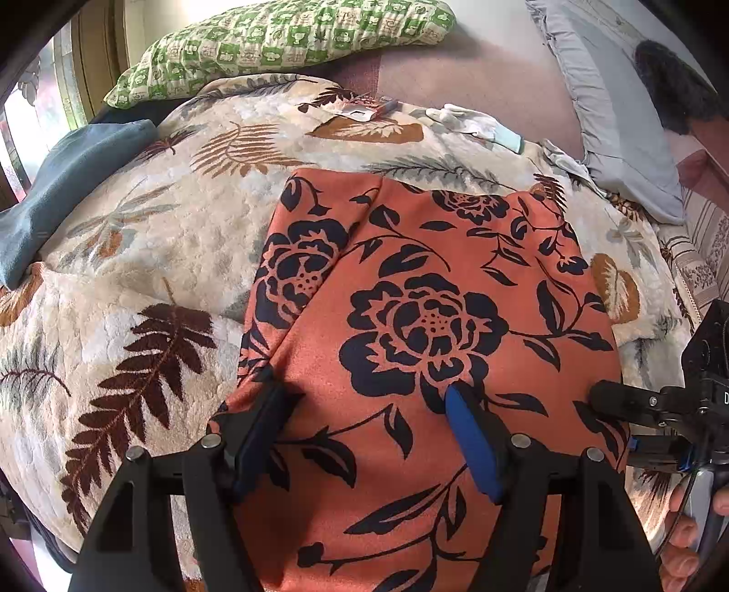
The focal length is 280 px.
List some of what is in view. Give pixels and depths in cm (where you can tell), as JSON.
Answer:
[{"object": "blue cloth", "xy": [59, 186]}, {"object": "cream leaf-patterned blanket", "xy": [151, 254], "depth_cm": 17.7}, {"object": "grey pillow", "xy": [614, 114]}, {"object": "green checked pillow", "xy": [283, 41]}]

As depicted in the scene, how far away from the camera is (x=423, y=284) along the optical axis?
0.135 meters

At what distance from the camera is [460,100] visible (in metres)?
0.393

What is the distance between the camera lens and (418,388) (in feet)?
0.358

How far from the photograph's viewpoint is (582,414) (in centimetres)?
10.7

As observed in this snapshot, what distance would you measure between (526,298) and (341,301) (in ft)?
0.341

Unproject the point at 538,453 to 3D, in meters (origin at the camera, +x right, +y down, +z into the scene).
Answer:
(0.052, 0.041, 0.063)

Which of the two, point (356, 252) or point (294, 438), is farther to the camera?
point (356, 252)

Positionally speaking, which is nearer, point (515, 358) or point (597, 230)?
point (515, 358)

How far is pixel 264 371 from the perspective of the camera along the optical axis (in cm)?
10.6

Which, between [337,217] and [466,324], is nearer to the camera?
[466,324]

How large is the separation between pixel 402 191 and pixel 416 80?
1.350 ft

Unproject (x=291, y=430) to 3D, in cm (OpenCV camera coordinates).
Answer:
(-2.8, 4.5, 10.0)

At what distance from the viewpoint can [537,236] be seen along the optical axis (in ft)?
0.579

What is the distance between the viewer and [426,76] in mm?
376

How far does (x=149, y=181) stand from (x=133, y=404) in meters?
0.273

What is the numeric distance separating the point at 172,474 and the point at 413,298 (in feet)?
0.395

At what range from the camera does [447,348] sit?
11.9cm
